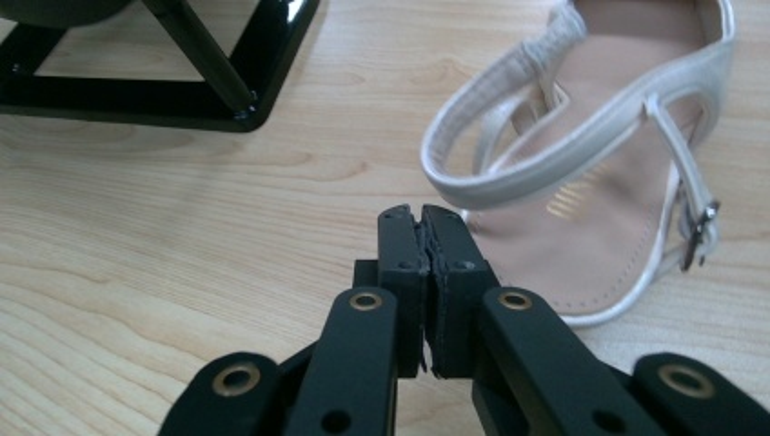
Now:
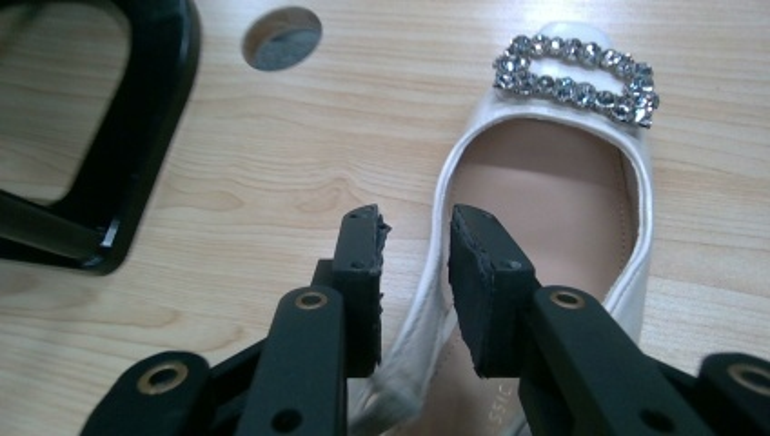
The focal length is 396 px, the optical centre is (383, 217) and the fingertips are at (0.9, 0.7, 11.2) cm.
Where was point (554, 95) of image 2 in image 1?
out of view
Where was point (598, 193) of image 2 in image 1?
[680, 48]
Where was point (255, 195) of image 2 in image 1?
[374, 74]
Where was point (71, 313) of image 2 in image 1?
[223, 158]
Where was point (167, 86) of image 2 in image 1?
out of view
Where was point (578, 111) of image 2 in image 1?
out of view
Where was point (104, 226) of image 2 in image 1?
[252, 91]
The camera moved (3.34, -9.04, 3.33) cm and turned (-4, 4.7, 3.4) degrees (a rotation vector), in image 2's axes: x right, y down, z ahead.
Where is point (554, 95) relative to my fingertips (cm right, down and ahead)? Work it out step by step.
Same point in image 1: out of view, so can't triangulate
Depth ≈ 13.0 cm
Right of the camera = (x - centre x) · depth / focal length = (554 - 383) · 13.0 / 396 = 5.6 cm
Down from the camera = (y - centre y) · depth / focal length = (95 - 217) · 13.0 / 396 = -4.0 cm
From the fingertips = (right, down, depth) - fingertips = (5.6, -4.0, 13.0) - (0.9, 0.7, 11.2) = (4.7, -4.7, 1.8) cm
Would the fingertips close on that exact spot? no
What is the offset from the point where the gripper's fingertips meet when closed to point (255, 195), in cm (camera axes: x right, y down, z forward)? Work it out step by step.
Same point in image 1: (374, 74)
Lens distortion: small
Corrected for the turn = (374, 74) rotated by (4, -4.7, -3.4) degrees = (331, 43)
Disparity in y = 43 - 195 = -152 px
Pixels from centre = 43 - 217 = -174 px
Depth = (focal length · move down - pixels from centre · move ahead) / disparity = (396 · (-9.04) - (-174) · 3.33) / (-152) = (-3579.84 - (-579.42)) / (-152) = -3000.42 / (-152) = 19.7 cm
Right of the camera = (x - centre x) · depth / focal length = (255 - 383) · 19.7 / 396 = -6.4 cm
Down from the camera = (y - centre y) · depth / focal length = (195 - 217) · 19.7 / 396 = -1.1 cm
From the fingertips = (right, down, depth) - fingertips = (-6.4, -1.1, 19.7) - (0.9, 0.7, 11.2) = (-7.3, -1.8, 8.5) cm
Would the fingertips close on that exact spot? no
